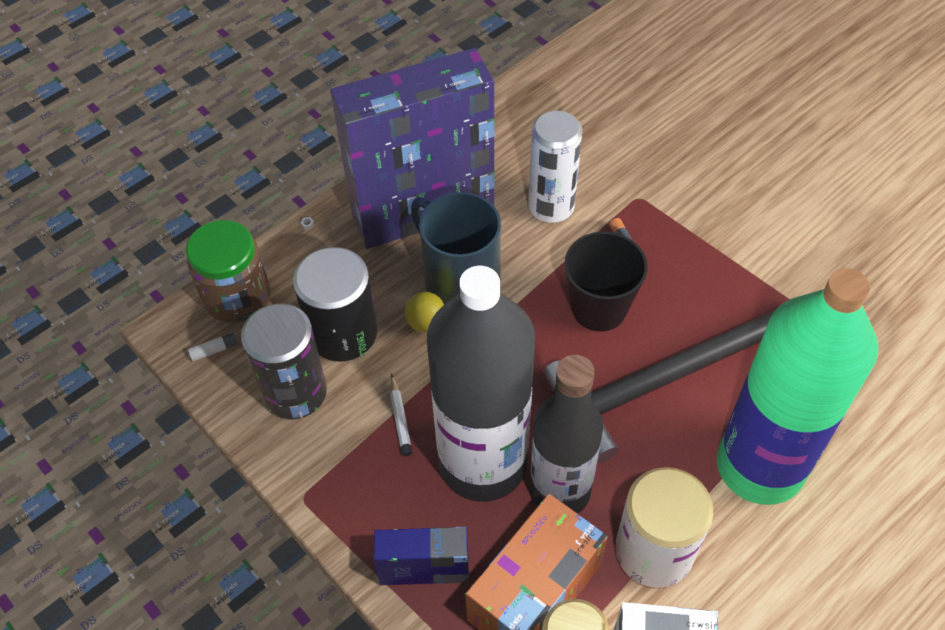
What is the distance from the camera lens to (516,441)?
37.87 inches

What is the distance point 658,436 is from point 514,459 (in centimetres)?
17.1

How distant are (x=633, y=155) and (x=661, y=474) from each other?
1.564ft

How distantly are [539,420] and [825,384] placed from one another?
0.237 meters

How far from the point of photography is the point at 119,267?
2.193 m

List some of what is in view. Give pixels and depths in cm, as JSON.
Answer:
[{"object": "bottle", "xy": [481, 387], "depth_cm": 85.4}, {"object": "box", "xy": [415, 140], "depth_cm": 109.6}]

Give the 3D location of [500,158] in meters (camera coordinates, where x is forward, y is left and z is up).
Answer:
(1.282, -0.033, 0.186)

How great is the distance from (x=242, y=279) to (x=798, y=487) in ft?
1.919

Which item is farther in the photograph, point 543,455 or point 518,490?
point 518,490

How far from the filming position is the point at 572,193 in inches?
47.09

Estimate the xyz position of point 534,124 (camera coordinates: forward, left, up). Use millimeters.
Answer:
(1134, -65, 201)

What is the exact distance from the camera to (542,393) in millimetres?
1109

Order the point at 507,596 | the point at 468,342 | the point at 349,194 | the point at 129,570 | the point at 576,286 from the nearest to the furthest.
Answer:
the point at 468,342
the point at 507,596
the point at 576,286
the point at 349,194
the point at 129,570

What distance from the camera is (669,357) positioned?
110.5cm

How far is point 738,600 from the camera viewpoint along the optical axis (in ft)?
3.244

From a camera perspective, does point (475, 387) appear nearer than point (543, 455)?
Yes

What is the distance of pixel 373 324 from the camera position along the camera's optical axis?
112.1 centimetres

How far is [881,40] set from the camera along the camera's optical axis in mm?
1380
